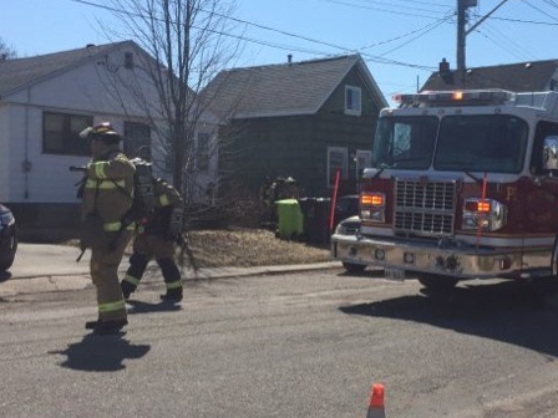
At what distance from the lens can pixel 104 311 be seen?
7357mm

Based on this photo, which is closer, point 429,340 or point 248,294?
point 429,340

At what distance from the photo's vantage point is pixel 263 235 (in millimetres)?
16953

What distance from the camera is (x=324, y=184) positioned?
2840 centimetres

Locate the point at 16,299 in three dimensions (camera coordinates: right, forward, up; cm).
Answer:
(-325, 995, -112)

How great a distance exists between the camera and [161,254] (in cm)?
940

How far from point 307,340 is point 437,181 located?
2.86 m

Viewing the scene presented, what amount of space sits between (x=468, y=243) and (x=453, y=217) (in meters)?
0.36

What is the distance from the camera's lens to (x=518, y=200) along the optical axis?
8.86 m

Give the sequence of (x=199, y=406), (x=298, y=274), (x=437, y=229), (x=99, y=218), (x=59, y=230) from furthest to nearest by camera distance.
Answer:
(x=59, y=230) > (x=298, y=274) > (x=437, y=229) > (x=99, y=218) > (x=199, y=406)

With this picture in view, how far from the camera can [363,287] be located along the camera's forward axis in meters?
11.7

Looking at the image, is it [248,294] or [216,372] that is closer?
[216,372]

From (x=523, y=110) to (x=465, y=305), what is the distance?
103 inches

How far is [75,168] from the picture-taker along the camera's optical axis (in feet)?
27.2

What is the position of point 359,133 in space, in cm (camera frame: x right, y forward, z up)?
(314, 3071, 294)

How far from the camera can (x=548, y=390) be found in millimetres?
6162

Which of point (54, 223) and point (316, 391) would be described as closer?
point (316, 391)

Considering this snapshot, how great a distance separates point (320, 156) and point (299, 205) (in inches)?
422

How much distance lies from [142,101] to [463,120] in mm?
10899

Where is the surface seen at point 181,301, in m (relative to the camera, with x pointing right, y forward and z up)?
(-1.20, 9.84, -1.14)

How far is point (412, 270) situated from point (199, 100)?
8.48 metres

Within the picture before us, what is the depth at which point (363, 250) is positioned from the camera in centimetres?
969

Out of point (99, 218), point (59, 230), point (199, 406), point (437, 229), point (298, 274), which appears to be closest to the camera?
point (199, 406)
